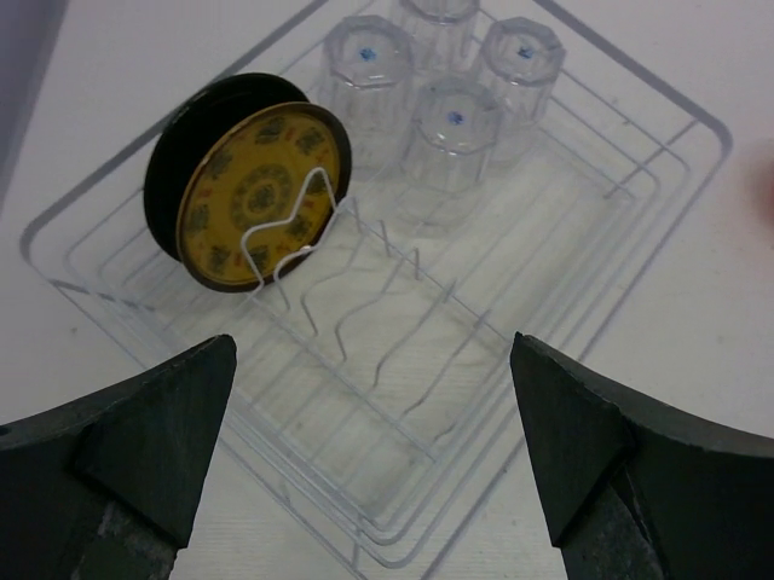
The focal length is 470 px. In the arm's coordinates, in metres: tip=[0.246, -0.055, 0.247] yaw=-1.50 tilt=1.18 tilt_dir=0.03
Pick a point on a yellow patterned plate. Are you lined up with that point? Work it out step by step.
Yellow patterned plate: pixel (246, 184)
Spot straight below the gripper: (354, 424)
Gap right in the picture ≈ -0.079 m
Gap up in the picture ≈ 0.148 m
Picture right, in the arm's axes = (cos(yaw), sin(yaw)) = (cos(-1.50), sin(-1.50)) = (0.071, -0.997)
Picture up, in the arm's axes = (-sin(yaw), cos(yaw)) = (0.997, 0.071)
Move = gap right × picture right + gap up × picture up = -0.079 × (0.071, -0.997) + 0.148 × (0.997, 0.071) = (0.142, 0.089) m
New position = tip + move = (0.246, -0.055) + (0.142, 0.089) = (0.388, 0.034) m
Distance to move = √(0.142² + 0.089²) = 0.168 m
Lined up (within 0.02 m)? 0.168 ≥ 0.02, so no
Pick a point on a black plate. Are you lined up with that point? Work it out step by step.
Black plate: pixel (224, 103)
Spot straight below the gripper: (354, 424)
Gap right in the picture ≈ -0.089 m
Gap up in the picture ≈ 0.185 m
Picture right, in the arm's axes = (cos(yaw), sin(yaw)) = (cos(-1.50), sin(-1.50)) = (0.071, -0.997)
Picture up, in the arm's axes = (-sin(yaw), cos(yaw)) = (0.997, 0.071)
Move = gap right × picture right + gap up × picture up = -0.089 × (0.071, -0.997) + 0.185 × (0.997, 0.071) = (0.178, 0.102) m
New position = tip + move = (0.246, -0.055) + (0.178, 0.102) = (0.424, 0.047) m
Distance to move = √(0.178² + 0.102²) = 0.205 m
Lined up (within 0.02 m)? 0.205 ≥ 0.02, so no
